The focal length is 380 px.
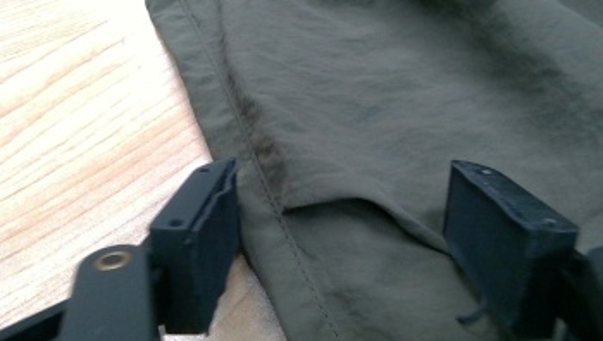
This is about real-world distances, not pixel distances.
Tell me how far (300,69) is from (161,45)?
0.060 m

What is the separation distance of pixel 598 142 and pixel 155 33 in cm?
15.3

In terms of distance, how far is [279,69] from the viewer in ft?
0.386

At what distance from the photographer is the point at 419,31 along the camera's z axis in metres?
0.133

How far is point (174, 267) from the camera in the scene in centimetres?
6.7

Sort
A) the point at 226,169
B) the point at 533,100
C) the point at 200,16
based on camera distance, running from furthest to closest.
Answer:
the point at 200,16
the point at 533,100
the point at 226,169

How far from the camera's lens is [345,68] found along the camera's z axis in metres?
0.123

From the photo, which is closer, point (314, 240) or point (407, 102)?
point (314, 240)

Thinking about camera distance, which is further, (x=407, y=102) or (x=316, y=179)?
(x=407, y=102)

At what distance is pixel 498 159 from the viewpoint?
10.5cm

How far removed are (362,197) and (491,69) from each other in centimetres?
6.7

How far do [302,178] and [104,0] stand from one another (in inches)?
4.91

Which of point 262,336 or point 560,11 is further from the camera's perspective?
point 560,11

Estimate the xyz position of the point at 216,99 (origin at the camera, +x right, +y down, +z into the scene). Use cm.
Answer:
(-2.8, -2.4, 12.5)

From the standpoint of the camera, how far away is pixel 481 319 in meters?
0.083

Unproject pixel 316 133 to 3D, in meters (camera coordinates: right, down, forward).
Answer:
(0.004, -0.010, 0.103)

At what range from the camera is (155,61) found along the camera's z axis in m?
0.140

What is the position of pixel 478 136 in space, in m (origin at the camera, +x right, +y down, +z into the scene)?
(0.052, -0.010, 0.109)

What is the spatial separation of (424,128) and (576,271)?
5.6 centimetres

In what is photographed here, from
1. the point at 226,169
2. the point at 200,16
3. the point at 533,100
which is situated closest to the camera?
the point at 226,169

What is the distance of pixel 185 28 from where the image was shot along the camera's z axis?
5.57 inches

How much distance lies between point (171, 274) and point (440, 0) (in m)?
0.123

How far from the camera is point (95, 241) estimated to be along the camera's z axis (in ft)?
0.356
